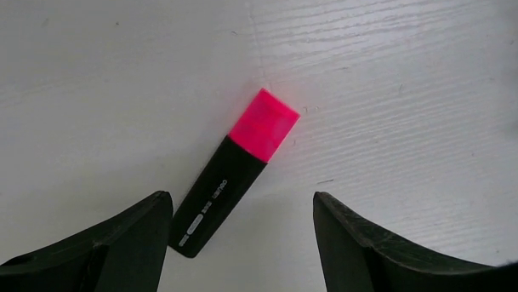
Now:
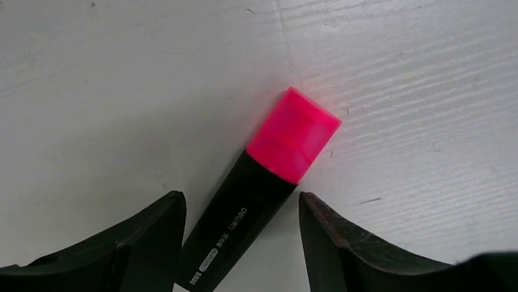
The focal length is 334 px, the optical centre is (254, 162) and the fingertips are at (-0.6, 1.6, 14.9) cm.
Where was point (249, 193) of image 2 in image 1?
[230, 168]
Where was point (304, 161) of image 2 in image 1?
[272, 145]
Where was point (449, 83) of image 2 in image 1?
[382, 91]
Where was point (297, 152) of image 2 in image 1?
[268, 138]
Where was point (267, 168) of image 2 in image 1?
[245, 149]
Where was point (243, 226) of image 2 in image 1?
[224, 195]
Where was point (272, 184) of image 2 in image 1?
[248, 162]
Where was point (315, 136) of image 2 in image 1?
[281, 126]
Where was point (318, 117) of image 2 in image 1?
[284, 111]
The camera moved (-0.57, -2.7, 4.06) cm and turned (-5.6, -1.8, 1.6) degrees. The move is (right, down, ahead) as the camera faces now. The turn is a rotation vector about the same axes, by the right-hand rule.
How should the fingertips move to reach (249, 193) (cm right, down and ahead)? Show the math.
Same point in image 1: (230, 168)
Lens distortion: small
Corrected for the turn = (230, 168) rotated by (5.6, 1.8, -1.6) degrees = (240, 136)
Parallax in y = 136 − 193 = -57 px
Pixels from centre = 136 − 162 = -26 px
Depth = (focal length × move down − pixels from centre × move ahead) ÷ parallax = (334 × (-2.7) − (-26) × 4.06) ÷ (-57) = (-901.8 − (-105.56)) ÷ (-57) = -796.24 ÷ (-57) = 14.0 cm
Right of the camera = (x − centre x) × depth ÷ focal length = (249 − 254) × 14.0 ÷ 334 = -0.2 cm
Down from the camera = (y − centre y) × depth ÷ focal length = (193 − 162) × 14.0 ÷ 334 = 1.3 cm
From the fingertips = (right, down, depth) − fingertips = (-0.2, 1.3, 14.0) − (-0.6, 1.6, 14.9) = (0.4, -0.3, -0.9) cm
Between the fingers? yes
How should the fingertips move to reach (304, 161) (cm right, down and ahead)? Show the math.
Same point in image 1: (272, 145)
Lens distortion: small
Corrected for the turn = (272, 145) rotated by (5.6, 1.8, -1.6) degrees = (282, 111)
Parallax in y = 111 − 161 = -50 px
Pixels from centre = 111 − 162 = -51 px
Depth = (focal length × move down − pixels from centre × move ahead) ÷ parallax = (334 × (-2.7) − (-51) × 4.06) ÷ (-50) = (-901.8 − (-207.06)) ÷ (-50) = -694.74 ÷ (-50) = 13.9 cm
Right of the camera = (x − centre x) × depth ÷ focal length = (304 − 254) × 13.9 ÷ 334 = 2.1 cm
Down from the camera = (y − centre y) × depth ÷ focal length = (161 − 162) × 13.9 ÷ 334 = 0.0 cm
From the fingertips = (right, down, depth) − fingertips = (2.1, 0.0, 13.9) − (-0.6, 1.6, 14.9) = (2.7, -1.6, -1.0) cm
Between the fingers? no
